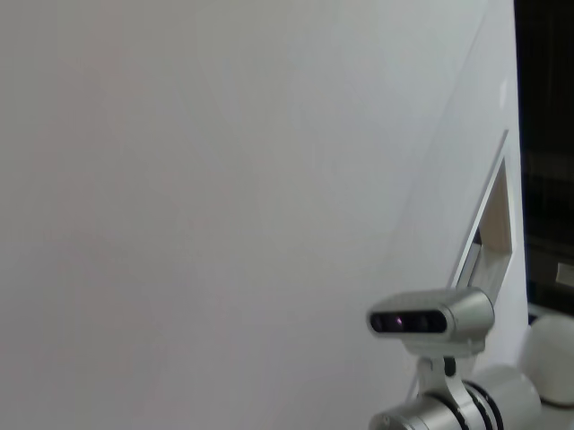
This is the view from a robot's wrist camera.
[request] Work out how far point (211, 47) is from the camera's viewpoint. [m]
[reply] 0.524 m
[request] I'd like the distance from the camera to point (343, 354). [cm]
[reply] 95.1 cm
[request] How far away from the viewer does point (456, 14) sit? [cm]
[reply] 96.8 cm
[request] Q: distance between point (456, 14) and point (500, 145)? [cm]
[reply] 50.1 cm
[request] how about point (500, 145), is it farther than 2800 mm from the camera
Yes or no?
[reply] No
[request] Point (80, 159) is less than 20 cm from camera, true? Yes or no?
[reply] No
